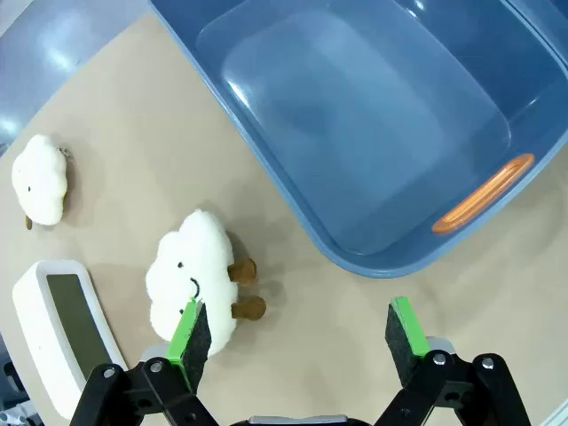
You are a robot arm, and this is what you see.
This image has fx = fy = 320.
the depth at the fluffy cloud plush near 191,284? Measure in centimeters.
20.5 centimeters from the camera.
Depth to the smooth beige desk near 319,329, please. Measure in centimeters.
About 22.9 centimeters from the camera.
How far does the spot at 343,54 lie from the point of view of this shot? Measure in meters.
It's 0.244 meters away.
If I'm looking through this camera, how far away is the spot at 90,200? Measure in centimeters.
Roughly 27.4 centimeters from the viewpoint.
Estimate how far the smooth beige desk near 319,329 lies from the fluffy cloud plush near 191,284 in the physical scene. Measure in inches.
3.9 inches
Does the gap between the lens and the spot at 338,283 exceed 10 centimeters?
Yes
